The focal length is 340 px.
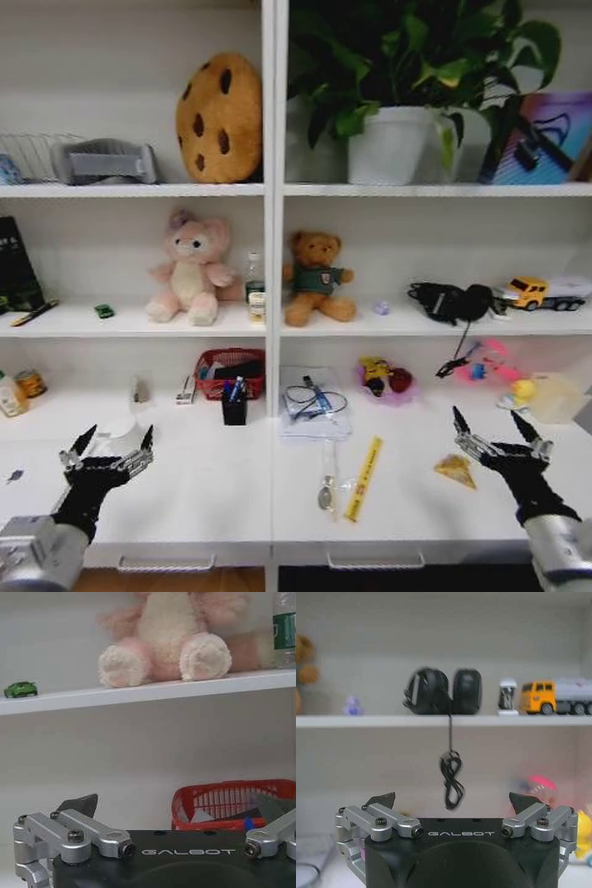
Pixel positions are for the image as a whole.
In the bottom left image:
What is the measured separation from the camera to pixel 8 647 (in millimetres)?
700

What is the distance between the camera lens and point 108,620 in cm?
56.8

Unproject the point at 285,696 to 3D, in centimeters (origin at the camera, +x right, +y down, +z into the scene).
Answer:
(27.3, -8.8, 66.3)

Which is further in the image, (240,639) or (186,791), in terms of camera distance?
(186,791)

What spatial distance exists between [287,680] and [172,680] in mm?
182

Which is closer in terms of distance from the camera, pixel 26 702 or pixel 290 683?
pixel 290 683

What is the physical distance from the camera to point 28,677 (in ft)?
2.328

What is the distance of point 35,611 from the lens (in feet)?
2.219

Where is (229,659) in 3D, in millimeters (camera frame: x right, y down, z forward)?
(110, -109, 454)

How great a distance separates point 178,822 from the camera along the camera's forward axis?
0.569 meters

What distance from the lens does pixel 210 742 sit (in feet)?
2.296

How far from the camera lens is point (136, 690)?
0.456 metres

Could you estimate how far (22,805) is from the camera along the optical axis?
2.553 feet

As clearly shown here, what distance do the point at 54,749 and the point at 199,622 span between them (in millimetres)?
408

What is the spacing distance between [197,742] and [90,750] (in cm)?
22.9

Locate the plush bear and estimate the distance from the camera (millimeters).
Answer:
(174, 609), 528 millimeters

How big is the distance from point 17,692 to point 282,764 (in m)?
0.525

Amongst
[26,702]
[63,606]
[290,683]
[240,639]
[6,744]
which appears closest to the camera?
[290,683]
